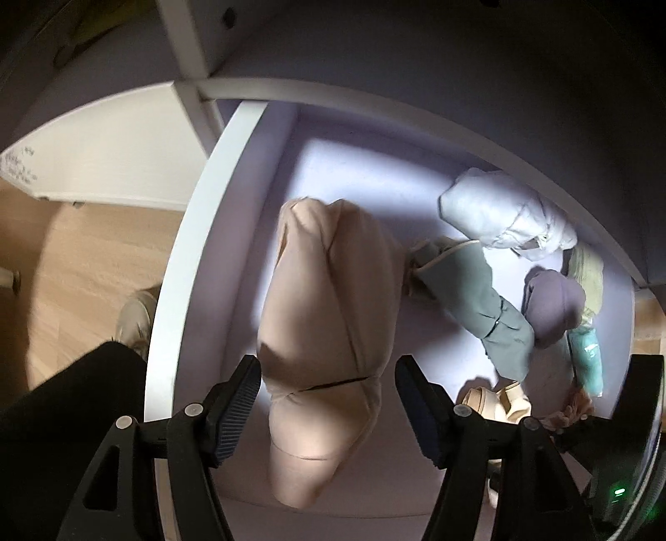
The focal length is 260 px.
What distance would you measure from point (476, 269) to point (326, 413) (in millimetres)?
142

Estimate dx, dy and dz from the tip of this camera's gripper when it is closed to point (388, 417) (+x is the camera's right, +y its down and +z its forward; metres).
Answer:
(0.046, 0.062, 0.041)

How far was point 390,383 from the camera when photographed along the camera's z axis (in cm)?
17.7

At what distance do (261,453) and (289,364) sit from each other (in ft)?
0.38

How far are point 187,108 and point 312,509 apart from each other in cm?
29.7

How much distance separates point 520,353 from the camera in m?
0.16

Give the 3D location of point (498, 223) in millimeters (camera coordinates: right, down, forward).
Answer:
(128, -49, 156)

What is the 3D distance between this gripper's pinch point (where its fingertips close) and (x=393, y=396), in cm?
8.0

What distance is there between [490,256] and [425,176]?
92mm

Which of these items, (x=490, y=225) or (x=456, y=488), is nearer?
(x=456, y=488)

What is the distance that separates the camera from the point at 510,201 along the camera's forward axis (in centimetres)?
14.9

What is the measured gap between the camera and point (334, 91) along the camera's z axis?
100 millimetres

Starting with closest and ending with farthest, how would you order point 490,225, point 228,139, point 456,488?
point 456,488, point 228,139, point 490,225

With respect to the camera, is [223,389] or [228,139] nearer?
[223,389]

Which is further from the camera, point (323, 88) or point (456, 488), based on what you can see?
point (323, 88)

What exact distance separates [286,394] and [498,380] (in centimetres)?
18.9

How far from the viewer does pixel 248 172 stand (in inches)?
5.33

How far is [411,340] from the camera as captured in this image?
0.18 m

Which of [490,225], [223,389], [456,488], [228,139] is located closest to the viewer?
[456,488]

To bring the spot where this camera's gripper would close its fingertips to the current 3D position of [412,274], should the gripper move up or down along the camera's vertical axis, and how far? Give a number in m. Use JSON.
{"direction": "up", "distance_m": 0.045}

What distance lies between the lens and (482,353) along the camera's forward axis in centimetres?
18.4

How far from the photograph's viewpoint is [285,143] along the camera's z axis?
0.632 feet

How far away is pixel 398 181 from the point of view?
7.81 inches

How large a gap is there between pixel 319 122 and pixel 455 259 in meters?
0.17

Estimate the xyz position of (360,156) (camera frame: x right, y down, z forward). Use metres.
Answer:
(0.028, -0.115, 0.200)

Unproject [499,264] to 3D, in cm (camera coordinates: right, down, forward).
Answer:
(15.6, -2.2, 19.5)

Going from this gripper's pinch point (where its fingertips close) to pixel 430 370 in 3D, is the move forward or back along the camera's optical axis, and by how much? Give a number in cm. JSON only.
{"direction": "forward", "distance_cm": 4.9}
